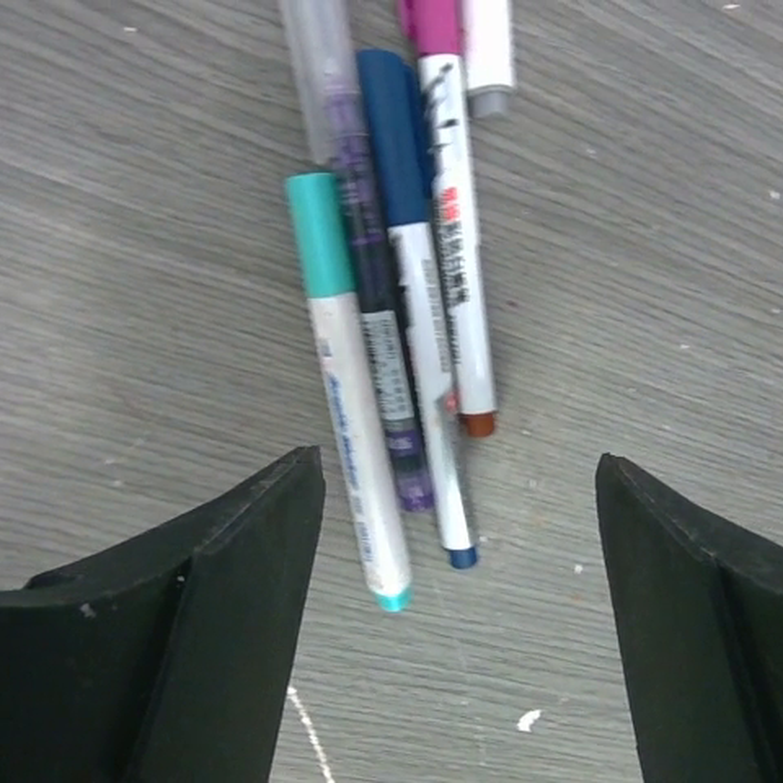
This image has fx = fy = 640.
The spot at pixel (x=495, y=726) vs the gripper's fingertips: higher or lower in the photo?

Lower

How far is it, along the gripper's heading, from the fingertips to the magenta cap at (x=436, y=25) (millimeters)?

~86 millimeters

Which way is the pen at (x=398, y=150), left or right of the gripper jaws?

Left

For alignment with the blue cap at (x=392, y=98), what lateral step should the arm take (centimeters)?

1.6 centimeters to the left

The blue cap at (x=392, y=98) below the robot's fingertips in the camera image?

No

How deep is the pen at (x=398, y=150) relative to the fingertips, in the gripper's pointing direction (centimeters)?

~6.5 centimeters

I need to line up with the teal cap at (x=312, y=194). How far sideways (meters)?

0.036 meters to the left

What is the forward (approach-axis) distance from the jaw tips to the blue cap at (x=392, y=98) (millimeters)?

~72 millimeters

